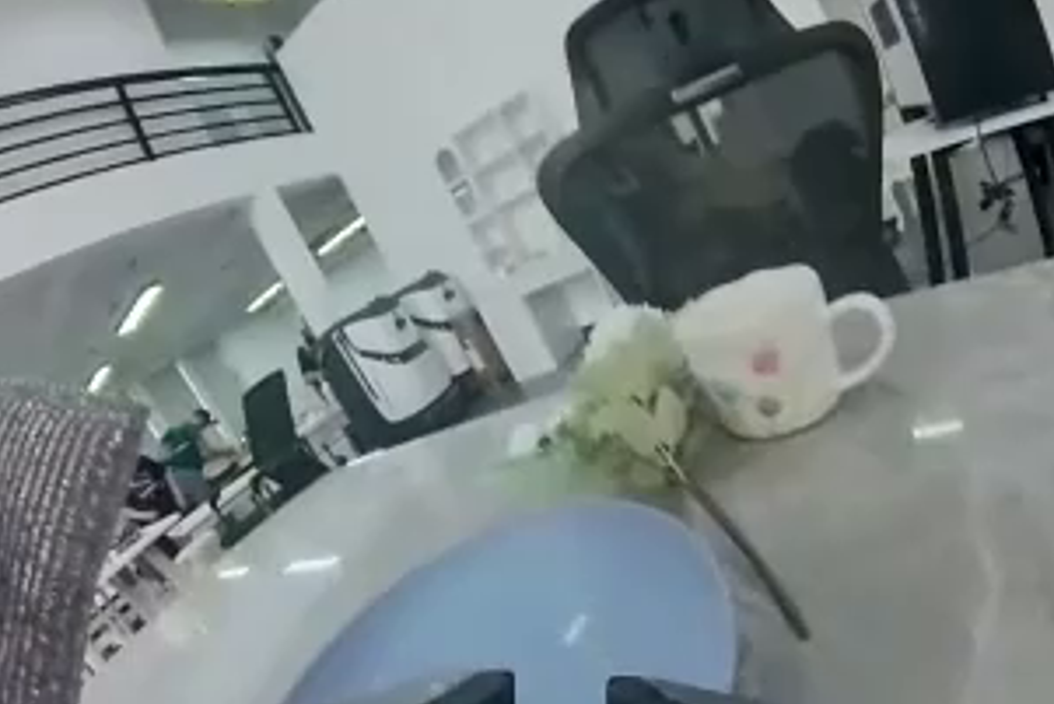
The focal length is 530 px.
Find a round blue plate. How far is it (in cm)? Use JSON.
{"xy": [484, 611], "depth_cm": 29.7}
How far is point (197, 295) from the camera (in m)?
4.118
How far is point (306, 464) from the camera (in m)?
2.378
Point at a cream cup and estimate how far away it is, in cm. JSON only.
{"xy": [786, 348], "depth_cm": 30.0}
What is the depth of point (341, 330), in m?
3.359
